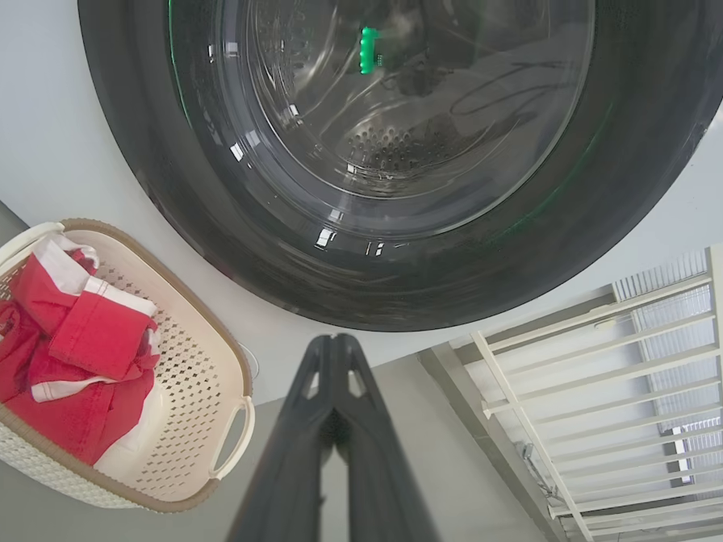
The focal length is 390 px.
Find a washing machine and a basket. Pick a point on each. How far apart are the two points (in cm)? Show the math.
Washing machine: at (394, 168), depth ~ 43.8 cm
Basket: at (169, 477), depth ~ 48.5 cm
Gap in the image plane ~ 46.2 cm
Depth gap = 48.5 - 43.8 = 4.7 cm
Distance = sqrt(gap in the image plane**2 + depth gap**2) = sqrt(46.2**2 + 4.7**2) = 46.4 cm
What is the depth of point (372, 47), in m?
0.365
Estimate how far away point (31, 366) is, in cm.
40.4
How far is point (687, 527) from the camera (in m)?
1.970
